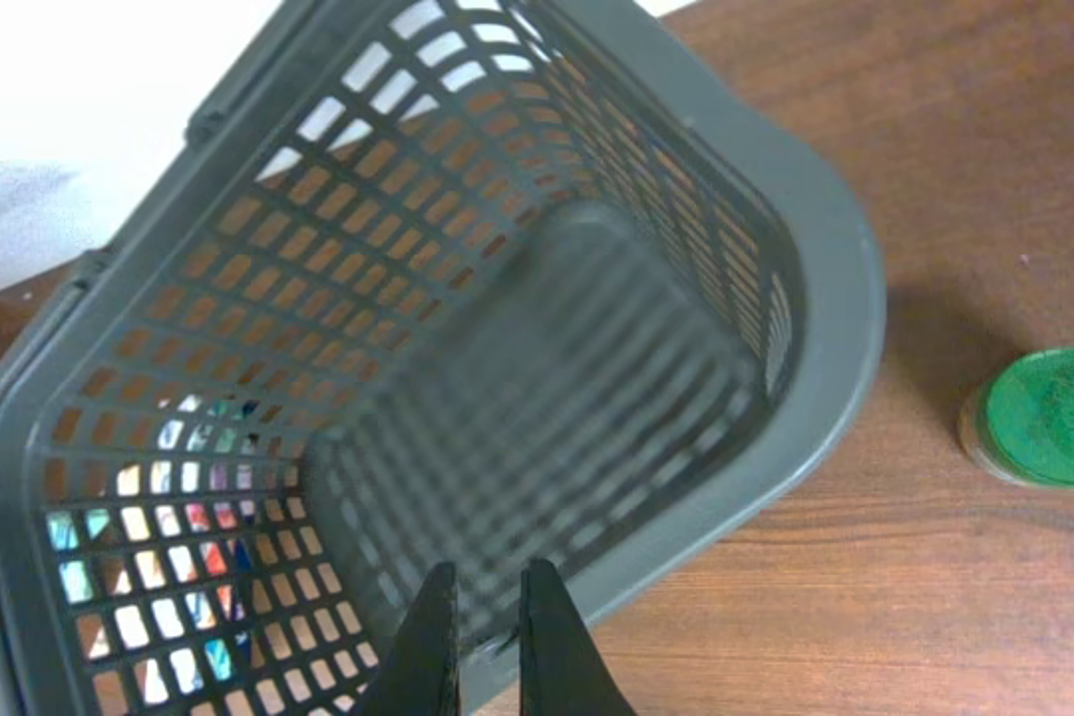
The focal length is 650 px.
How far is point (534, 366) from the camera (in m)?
0.502
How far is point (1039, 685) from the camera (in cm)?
35.2
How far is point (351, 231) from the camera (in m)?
0.434
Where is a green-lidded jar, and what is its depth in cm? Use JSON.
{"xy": [1051, 418], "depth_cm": 30.3}
